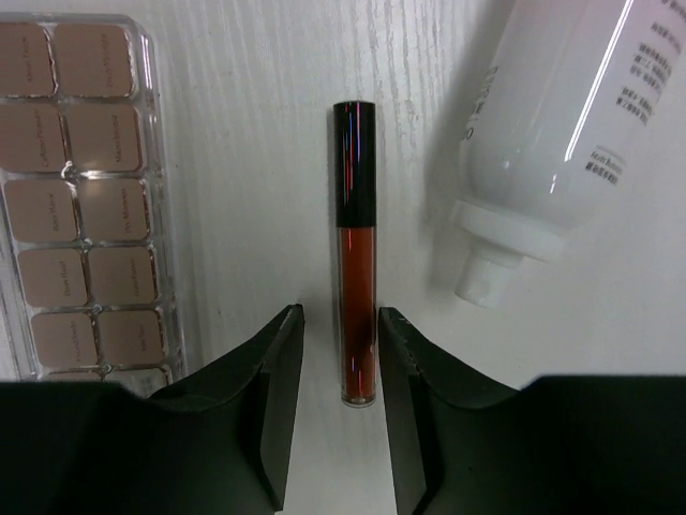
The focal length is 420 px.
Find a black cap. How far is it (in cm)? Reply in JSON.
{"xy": [356, 166], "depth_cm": 13.1}
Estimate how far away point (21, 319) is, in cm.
14.1
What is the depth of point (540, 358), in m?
0.165
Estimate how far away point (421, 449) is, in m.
0.072
